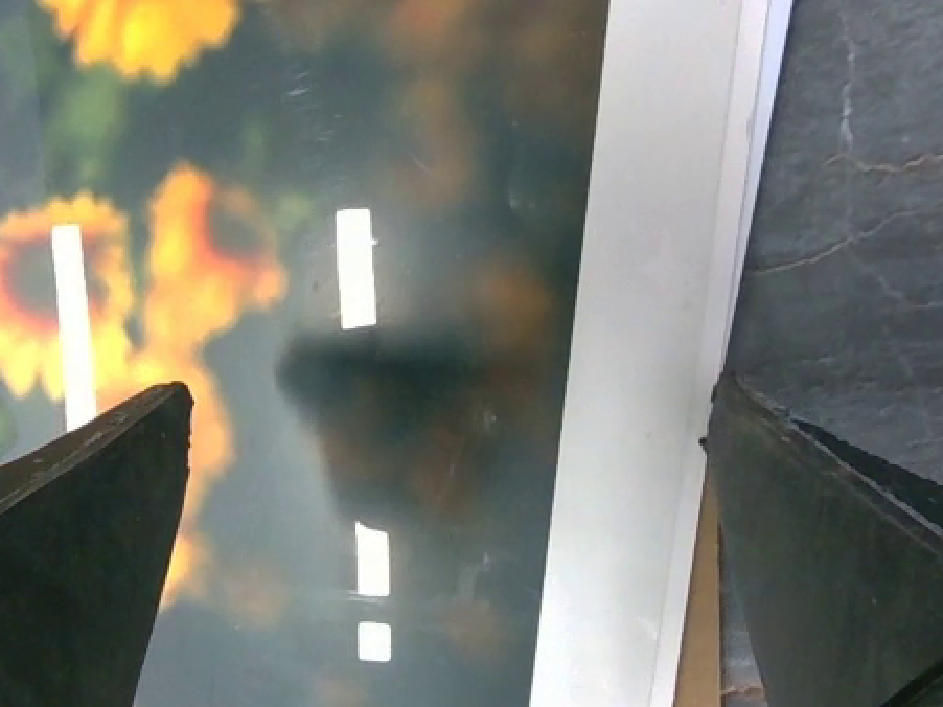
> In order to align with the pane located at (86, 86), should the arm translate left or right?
left
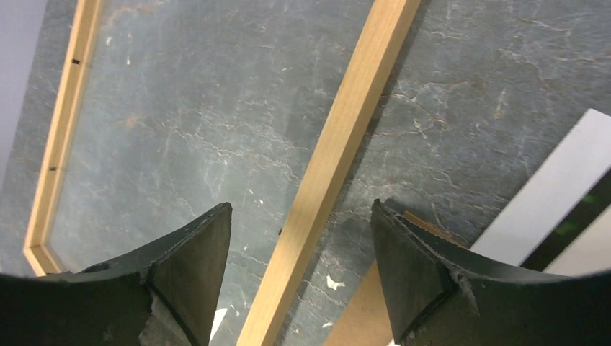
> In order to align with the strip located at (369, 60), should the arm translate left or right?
right
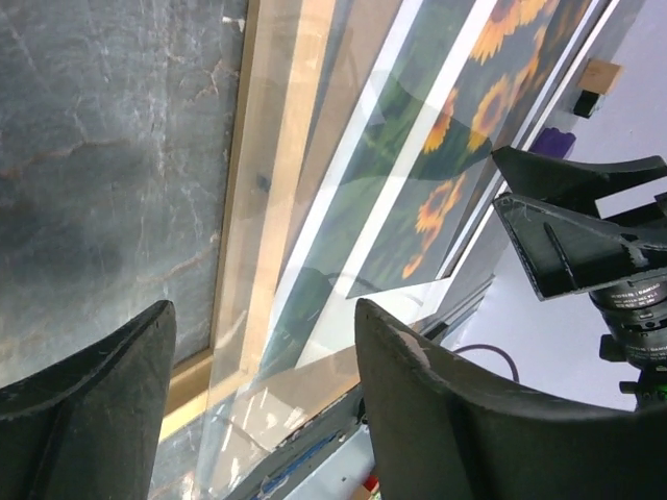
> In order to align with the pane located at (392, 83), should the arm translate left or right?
right
